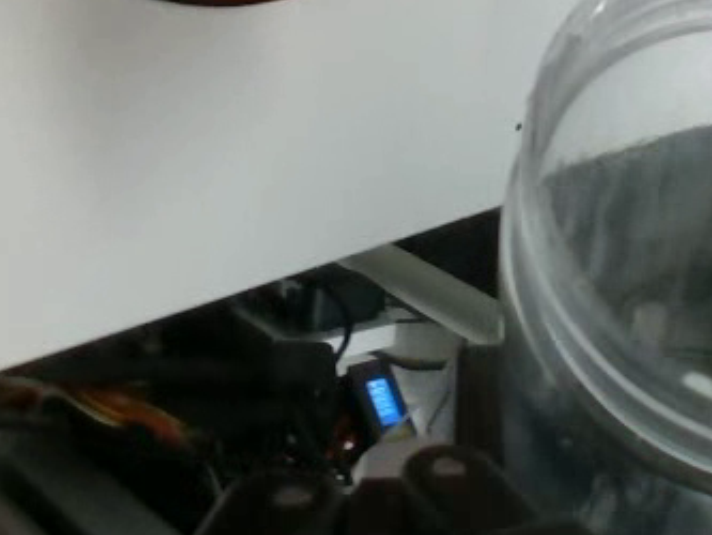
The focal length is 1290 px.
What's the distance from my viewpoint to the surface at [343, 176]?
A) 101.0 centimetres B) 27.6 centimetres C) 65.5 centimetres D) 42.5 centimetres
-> D
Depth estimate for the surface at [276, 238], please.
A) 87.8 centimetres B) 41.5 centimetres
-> B
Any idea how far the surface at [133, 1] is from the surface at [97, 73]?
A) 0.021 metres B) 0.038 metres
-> A
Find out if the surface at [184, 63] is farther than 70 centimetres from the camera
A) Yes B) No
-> B
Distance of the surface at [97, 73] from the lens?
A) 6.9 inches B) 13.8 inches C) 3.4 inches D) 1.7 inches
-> B
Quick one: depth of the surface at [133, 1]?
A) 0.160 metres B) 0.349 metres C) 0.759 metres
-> B
